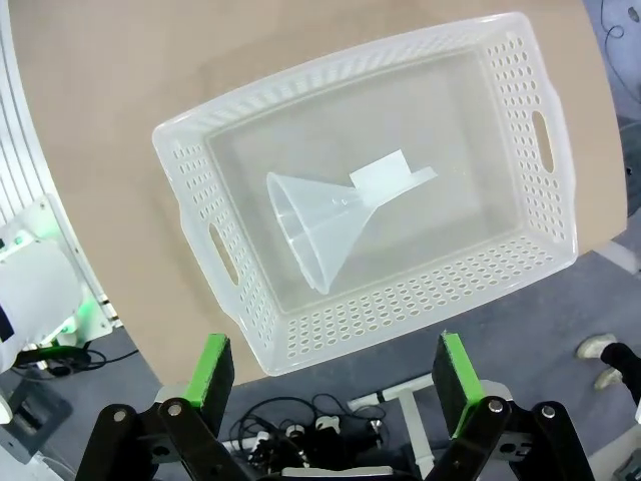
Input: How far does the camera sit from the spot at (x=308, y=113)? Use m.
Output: 0.294 m
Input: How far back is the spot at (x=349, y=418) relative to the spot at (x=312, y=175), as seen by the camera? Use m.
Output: 1.230 m
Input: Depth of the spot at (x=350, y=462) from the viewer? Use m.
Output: 1.559 m
